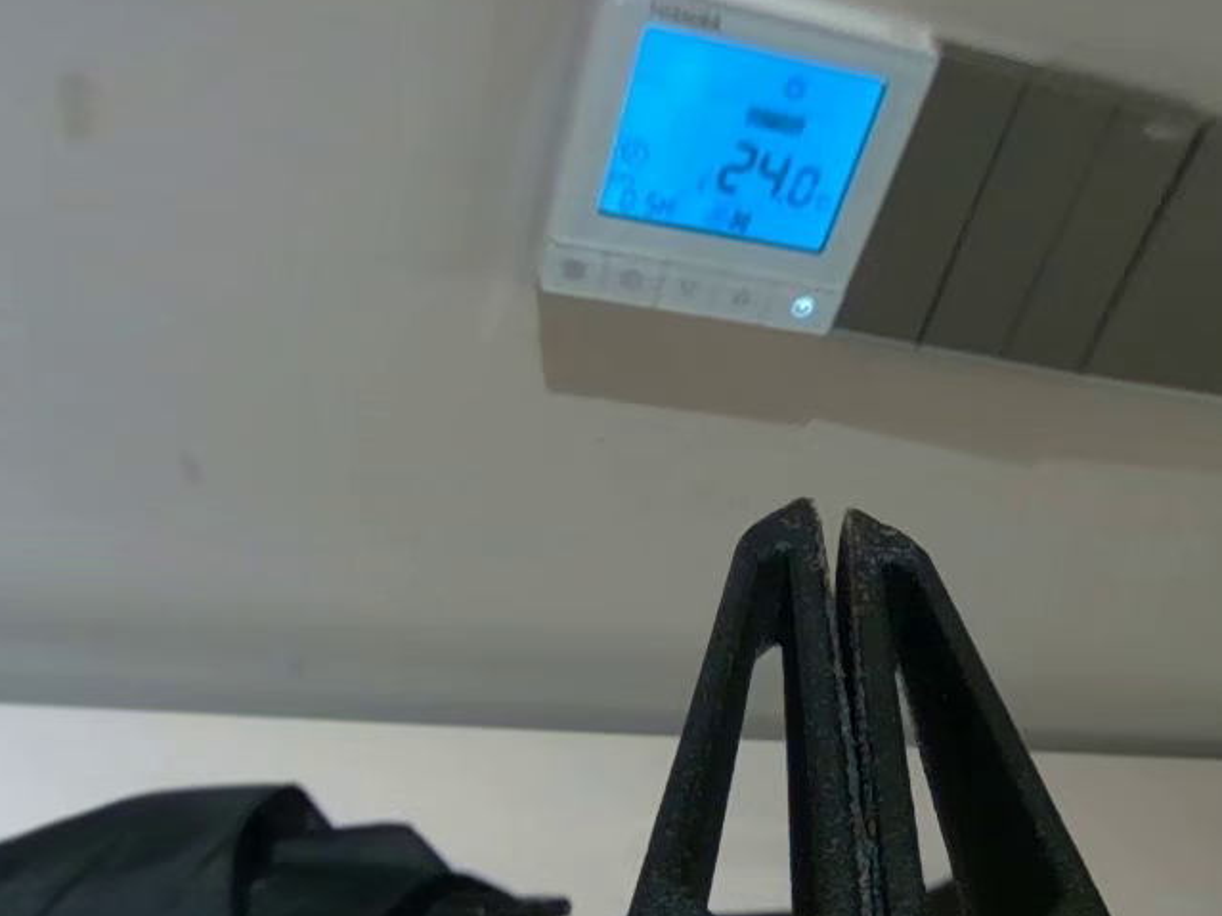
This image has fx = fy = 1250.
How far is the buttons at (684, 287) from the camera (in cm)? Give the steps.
Physical size ≈ 8.4 cm
Endpoints: (541, 264), (835, 312)
Size in pixels = √((835 − 541)² + (312 − 264)²) = 298 px
Depth = focal length × physical size ÷ size in pixels = 1250 × 8.4 ÷ 298 = 35.2 cm
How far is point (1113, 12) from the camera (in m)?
0.32
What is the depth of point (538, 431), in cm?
38.2
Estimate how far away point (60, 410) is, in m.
0.35
